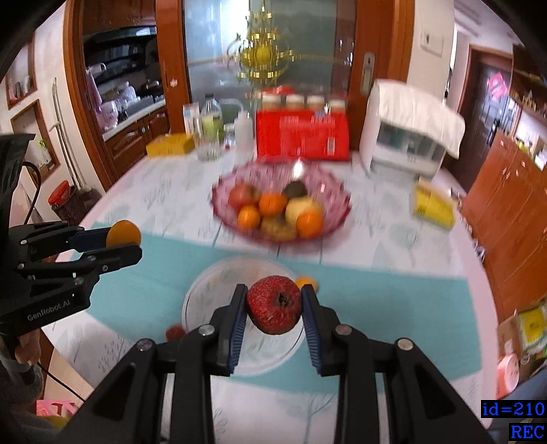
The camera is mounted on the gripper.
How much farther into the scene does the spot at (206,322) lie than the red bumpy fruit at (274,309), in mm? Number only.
193

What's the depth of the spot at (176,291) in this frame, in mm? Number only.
323

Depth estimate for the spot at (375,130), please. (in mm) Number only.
478

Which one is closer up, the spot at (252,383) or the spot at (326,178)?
spot at (252,383)

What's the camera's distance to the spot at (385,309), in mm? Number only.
300

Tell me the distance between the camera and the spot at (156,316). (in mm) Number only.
287

